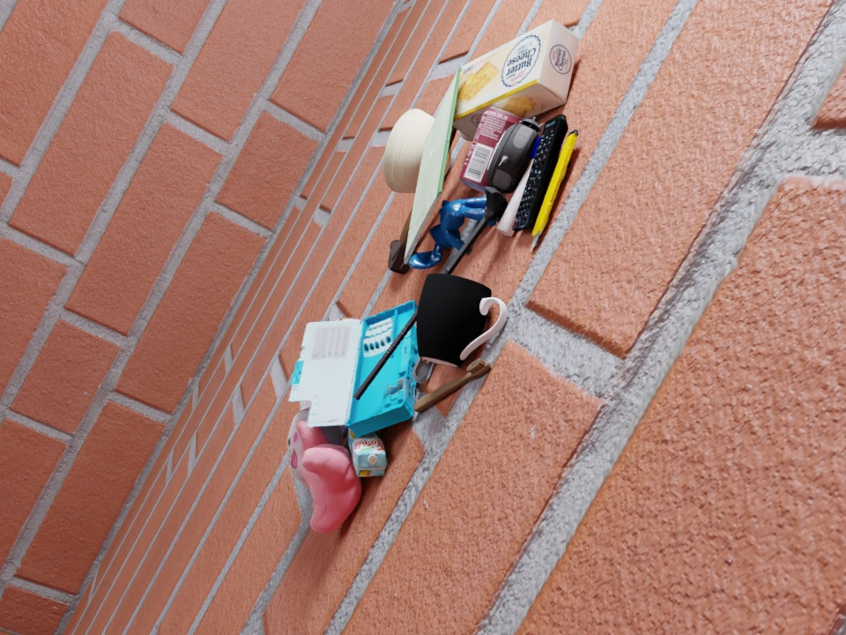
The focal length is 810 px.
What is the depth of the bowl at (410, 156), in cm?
142.6
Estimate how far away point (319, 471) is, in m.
1.106
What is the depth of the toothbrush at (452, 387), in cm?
98.2
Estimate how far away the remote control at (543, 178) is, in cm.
101.1
